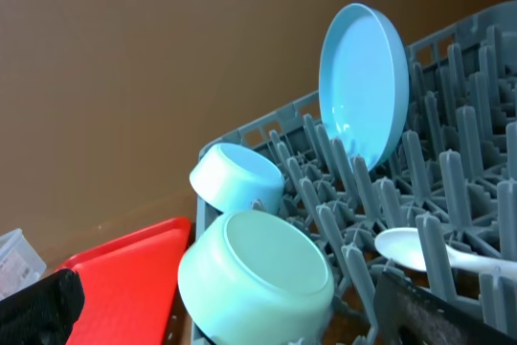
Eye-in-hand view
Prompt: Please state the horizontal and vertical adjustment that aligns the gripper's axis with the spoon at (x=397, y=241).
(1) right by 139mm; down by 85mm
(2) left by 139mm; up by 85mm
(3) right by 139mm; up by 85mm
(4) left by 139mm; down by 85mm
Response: (1) right by 139mm; down by 85mm

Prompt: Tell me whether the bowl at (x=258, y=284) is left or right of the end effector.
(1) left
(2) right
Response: (2) right

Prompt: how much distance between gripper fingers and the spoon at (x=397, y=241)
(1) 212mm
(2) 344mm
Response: (1) 212mm

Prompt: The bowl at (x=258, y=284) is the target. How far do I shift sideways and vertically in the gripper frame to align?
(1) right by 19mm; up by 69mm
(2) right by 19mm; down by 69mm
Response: (2) right by 19mm; down by 69mm

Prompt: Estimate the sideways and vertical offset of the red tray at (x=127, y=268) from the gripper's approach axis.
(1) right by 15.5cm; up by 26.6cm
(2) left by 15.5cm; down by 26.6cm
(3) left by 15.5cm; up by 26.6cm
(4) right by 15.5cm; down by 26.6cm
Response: (2) left by 15.5cm; down by 26.6cm

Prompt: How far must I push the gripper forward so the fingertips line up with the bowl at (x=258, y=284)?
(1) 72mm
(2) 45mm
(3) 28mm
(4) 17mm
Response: (1) 72mm

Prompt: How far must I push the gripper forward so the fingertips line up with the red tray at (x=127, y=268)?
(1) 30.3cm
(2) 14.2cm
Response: (1) 30.3cm

